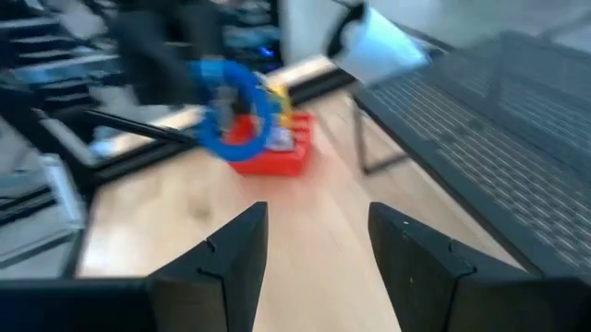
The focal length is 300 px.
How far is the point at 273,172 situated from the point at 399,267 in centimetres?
44.0

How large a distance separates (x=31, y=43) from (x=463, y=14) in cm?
317.3

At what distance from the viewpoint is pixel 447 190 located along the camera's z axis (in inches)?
9.91

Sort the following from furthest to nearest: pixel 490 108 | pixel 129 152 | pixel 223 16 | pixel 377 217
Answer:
pixel 129 152, pixel 490 108, pixel 223 16, pixel 377 217

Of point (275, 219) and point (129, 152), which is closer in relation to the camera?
point (275, 219)

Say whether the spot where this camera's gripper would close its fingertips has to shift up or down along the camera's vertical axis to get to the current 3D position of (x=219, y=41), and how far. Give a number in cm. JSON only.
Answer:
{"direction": "up", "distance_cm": 10.3}

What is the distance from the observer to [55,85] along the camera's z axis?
19.8 cm

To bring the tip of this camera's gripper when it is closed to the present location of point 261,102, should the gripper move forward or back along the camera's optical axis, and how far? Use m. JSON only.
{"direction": "forward", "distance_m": 0.057}

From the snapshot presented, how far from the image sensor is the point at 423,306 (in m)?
0.07

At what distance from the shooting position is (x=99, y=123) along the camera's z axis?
566 millimetres

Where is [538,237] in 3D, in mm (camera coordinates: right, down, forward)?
(164, 49, 199)

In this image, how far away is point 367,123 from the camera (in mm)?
567

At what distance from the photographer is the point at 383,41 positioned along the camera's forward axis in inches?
18.64

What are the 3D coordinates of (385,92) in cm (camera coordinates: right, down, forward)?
(10.9, -8.6, 35.8)

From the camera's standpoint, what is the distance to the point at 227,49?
0.21 metres

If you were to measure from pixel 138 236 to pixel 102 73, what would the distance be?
15.23 inches

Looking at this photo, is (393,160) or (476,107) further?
(393,160)

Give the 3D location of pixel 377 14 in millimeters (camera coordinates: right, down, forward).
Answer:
(131, -236, 469)

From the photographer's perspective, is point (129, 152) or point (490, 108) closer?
point (490, 108)

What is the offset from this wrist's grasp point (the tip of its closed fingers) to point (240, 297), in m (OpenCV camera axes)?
(-0.023, 0.011, -0.042)

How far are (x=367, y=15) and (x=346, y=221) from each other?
1.041ft

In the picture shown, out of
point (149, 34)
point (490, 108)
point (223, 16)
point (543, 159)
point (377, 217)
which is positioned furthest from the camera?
point (490, 108)

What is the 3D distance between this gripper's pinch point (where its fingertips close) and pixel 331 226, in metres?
0.33

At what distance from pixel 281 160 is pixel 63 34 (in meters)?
0.33

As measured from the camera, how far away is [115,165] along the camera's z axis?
65.1 centimetres

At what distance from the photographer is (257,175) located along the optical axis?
53.9 cm
